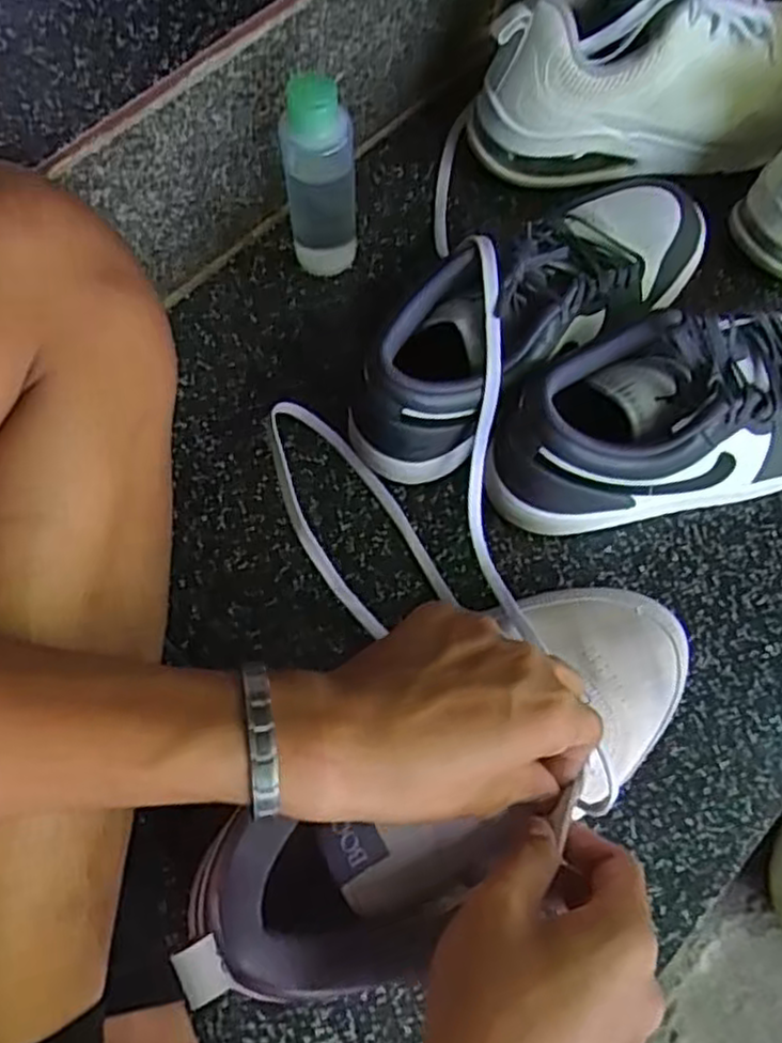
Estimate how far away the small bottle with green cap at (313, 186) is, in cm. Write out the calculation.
Edges: (313, 71), (321, 277)
Actual span parallel to the image plane: about 12.9 cm
Span in the image = sqrt((321 - 313)^2 + (277 - 71)^2) = 206 px
Focal length: about 790 px
Depth = focal length * actual span / span in the image = 790 * 12.9 / 206 = 49.5 cm
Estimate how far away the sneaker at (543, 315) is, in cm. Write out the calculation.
Edges: (353, 445), (681, 190)
Actual span parallel to the image plane: about 26.2 cm
Span in the image = sqrt((681 - 353)^2 + (445 - 190)^2) = 415 px
Depth = focal length * actual span / span in the image = 790 * 26.2 / 415 = 49.9 cm
